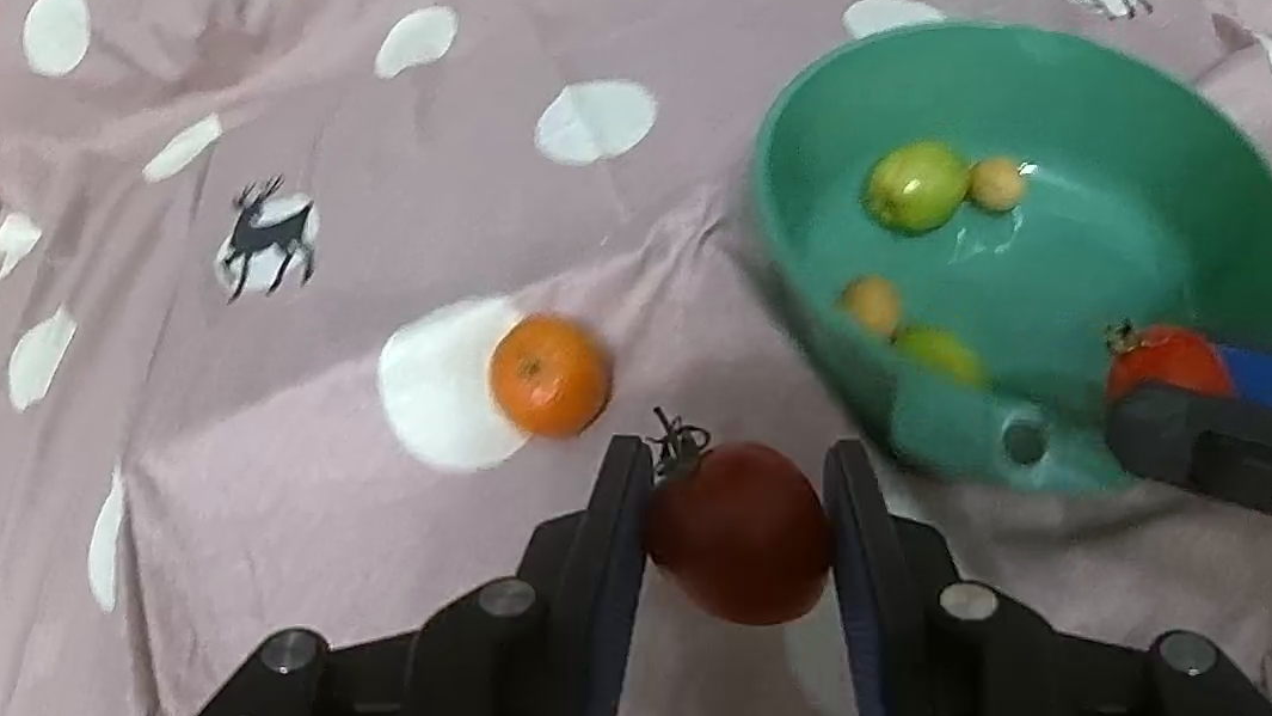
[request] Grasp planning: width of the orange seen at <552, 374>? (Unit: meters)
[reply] 0.045 m
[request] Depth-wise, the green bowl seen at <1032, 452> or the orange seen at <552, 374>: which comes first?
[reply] the green bowl
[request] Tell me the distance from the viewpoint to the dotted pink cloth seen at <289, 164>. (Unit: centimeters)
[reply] 39.2 cm
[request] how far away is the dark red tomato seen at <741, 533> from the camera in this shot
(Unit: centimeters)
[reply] 10.2 cm
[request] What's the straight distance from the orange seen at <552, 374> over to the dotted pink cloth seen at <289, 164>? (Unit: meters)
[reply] 0.282 m
